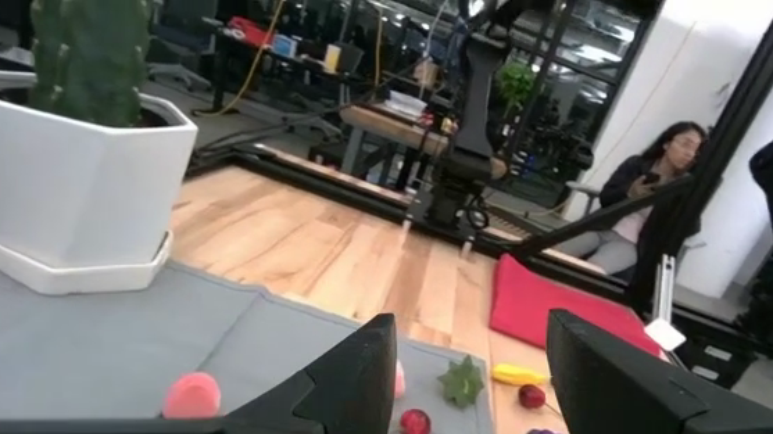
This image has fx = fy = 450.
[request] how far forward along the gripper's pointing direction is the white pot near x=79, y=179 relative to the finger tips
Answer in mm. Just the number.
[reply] 205
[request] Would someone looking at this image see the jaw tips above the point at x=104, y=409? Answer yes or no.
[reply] yes
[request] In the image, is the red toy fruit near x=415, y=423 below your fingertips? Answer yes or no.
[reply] yes
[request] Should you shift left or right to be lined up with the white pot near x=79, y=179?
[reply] left
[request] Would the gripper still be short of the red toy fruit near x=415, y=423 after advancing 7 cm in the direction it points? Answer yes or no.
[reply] yes
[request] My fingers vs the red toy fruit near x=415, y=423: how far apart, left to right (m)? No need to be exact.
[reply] left 0.02
